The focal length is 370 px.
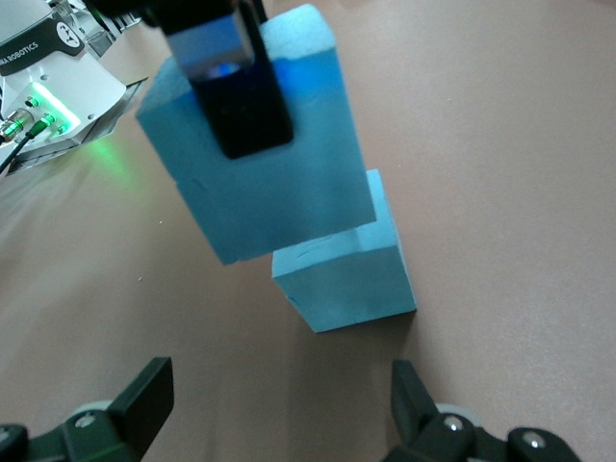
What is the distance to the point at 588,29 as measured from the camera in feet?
1.046

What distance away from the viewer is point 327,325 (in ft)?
0.706

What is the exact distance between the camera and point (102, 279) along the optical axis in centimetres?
33.6

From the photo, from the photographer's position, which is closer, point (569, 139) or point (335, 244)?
point (335, 244)

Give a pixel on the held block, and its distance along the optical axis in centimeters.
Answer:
(273, 193), 13.1 centimeters

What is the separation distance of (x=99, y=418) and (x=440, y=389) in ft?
0.474

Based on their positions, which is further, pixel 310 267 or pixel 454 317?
pixel 454 317

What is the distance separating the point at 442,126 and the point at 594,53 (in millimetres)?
132

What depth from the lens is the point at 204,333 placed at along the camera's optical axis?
0.253m

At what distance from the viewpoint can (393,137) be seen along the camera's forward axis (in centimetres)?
31.9

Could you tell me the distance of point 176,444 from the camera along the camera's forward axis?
8.19 inches

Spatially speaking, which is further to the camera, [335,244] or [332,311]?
[332,311]

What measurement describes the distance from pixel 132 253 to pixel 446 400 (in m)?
0.294

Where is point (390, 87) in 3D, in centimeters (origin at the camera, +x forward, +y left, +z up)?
(37.3, -8.0, 14.6)

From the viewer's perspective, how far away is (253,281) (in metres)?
0.268

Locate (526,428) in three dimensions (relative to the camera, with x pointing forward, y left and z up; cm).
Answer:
(10.0, -5.9, -5.3)

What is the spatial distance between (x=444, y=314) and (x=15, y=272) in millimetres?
441

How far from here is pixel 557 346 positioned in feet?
0.565
